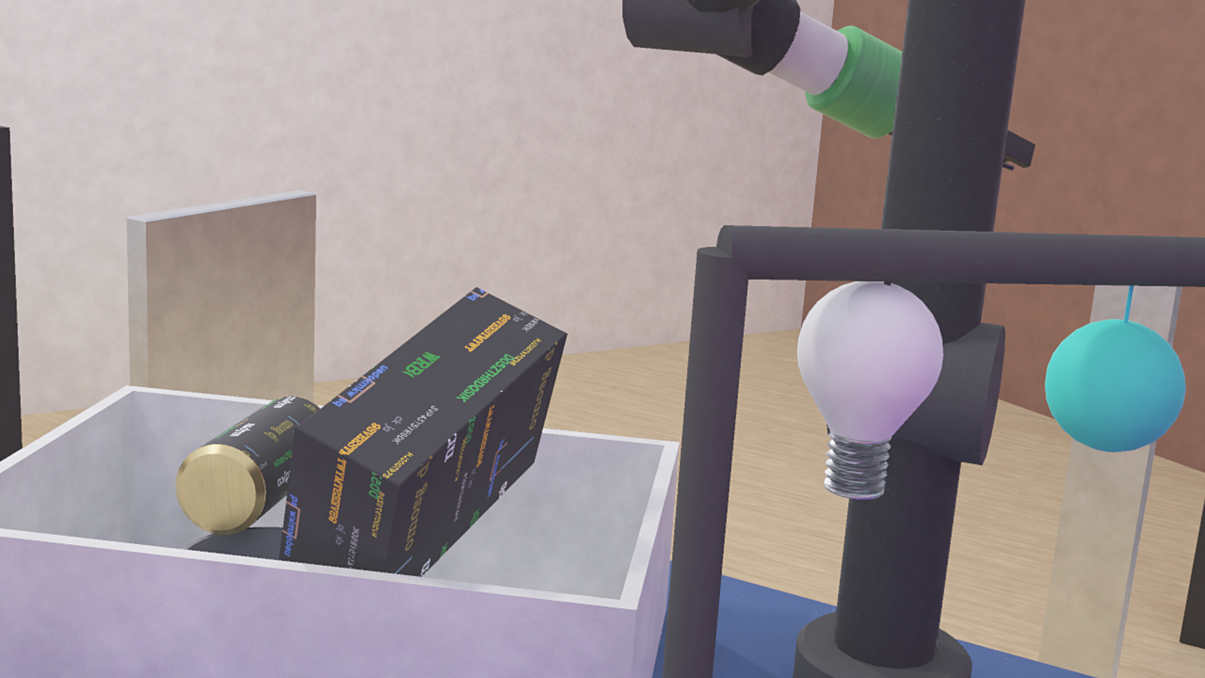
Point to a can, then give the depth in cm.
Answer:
(242,468), 80.8 cm

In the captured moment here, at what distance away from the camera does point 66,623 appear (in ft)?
2.421

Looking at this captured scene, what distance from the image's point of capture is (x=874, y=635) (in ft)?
2.742

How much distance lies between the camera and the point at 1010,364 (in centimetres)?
463.2

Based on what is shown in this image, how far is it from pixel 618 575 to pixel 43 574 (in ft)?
1.234

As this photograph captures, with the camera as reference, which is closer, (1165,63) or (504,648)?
(504,648)

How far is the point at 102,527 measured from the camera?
950 mm

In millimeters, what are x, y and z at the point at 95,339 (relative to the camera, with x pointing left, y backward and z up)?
(1397, -3976, -1)

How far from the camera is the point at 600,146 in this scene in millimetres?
4748

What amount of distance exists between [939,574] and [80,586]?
0.470m

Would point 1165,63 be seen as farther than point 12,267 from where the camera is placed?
Yes

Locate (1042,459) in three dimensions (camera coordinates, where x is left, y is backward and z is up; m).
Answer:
(-1.254, -4.112, -0.342)

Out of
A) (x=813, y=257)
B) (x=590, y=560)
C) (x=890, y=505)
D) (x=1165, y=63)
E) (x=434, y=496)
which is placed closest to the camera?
(x=813, y=257)

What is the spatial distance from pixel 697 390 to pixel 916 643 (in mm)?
342

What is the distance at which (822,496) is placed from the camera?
12.132ft

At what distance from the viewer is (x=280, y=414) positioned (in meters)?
0.888

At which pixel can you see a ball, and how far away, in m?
(1115, 385), 0.592 m

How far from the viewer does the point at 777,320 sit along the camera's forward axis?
17.644 ft

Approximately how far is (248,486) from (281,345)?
258.0cm
